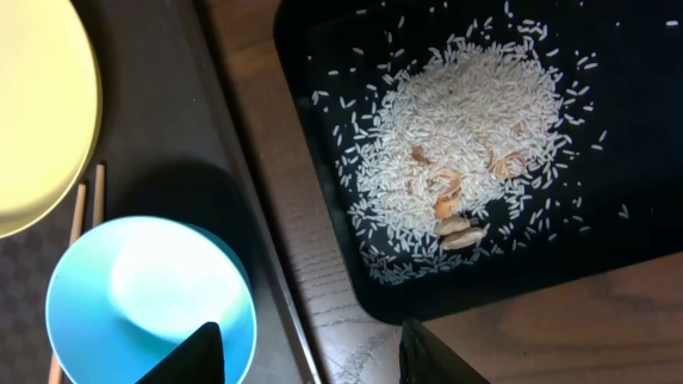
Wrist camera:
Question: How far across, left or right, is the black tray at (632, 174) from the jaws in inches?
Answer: Something like 7.7 inches to the right.

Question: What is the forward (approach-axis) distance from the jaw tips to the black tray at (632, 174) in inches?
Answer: 5.8 inches more.

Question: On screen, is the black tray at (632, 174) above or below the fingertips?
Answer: In the photo, the black tray at (632, 174) is above the fingertips.

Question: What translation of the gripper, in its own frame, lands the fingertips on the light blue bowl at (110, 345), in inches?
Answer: It's 4.9 inches to the left, 4.3 inches down and 4.6 inches forward.

